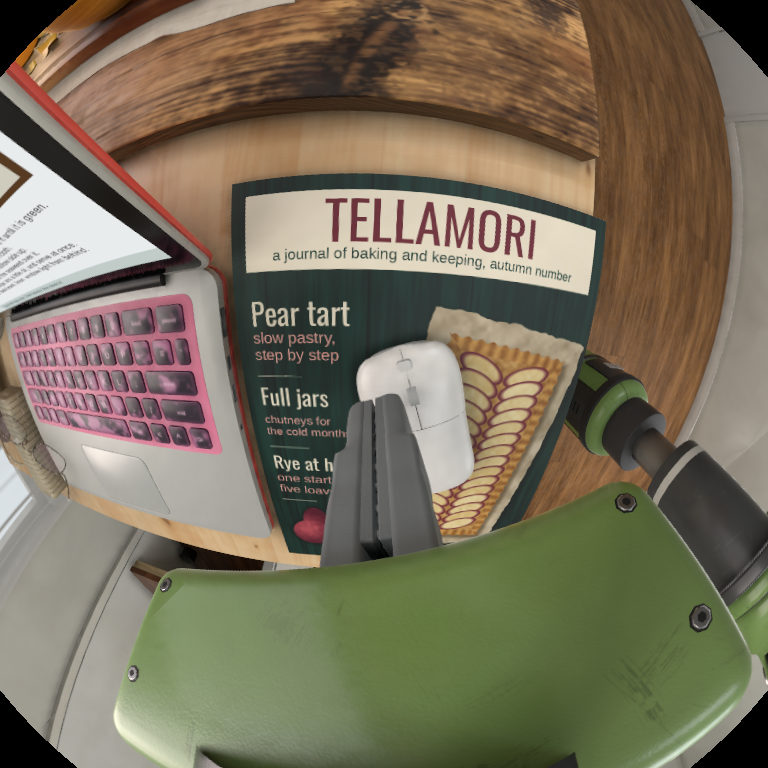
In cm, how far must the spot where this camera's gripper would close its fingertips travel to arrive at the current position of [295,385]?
5.7

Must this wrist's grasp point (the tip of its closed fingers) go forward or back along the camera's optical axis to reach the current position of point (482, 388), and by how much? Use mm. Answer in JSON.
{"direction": "forward", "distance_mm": 31}

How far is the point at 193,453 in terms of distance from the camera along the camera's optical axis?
0.184m

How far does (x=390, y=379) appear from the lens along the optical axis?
0.501ft

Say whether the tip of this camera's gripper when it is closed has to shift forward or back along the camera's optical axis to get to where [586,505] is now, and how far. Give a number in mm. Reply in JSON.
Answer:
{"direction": "back", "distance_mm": 107}

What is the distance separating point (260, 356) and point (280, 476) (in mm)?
94

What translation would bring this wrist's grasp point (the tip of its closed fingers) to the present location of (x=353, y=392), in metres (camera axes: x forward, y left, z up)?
(0.029, 0.016, 0.002)

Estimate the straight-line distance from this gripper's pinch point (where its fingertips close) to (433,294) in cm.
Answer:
6.2

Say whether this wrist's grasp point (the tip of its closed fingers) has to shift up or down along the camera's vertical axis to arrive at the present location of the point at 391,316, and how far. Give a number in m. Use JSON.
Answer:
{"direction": "up", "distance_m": 0.043}

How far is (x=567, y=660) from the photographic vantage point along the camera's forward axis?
0.063ft

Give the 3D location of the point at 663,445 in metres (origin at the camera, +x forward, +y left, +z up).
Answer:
(0.285, -0.403, -0.089)

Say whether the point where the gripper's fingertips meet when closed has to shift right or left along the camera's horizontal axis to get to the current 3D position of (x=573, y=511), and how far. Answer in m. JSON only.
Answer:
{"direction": "right", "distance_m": 0.033}

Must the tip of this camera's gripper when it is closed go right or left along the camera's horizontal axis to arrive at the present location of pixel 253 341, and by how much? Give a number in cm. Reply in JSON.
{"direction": "left", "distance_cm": 7.3}

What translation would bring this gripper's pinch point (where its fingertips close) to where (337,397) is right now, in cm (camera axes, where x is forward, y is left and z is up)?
(3.0, 2.6, -0.1)

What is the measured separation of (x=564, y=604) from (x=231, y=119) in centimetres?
21.8

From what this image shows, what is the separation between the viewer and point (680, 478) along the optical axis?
8.74 inches

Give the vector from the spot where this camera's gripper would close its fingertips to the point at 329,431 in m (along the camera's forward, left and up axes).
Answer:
(0.040, 0.033, -0.023)

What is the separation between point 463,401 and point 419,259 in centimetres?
8.1

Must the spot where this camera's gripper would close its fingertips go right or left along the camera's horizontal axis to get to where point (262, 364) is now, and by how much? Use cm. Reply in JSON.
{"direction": "left", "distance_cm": 7.0}

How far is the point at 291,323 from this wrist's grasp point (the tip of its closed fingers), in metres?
0.064
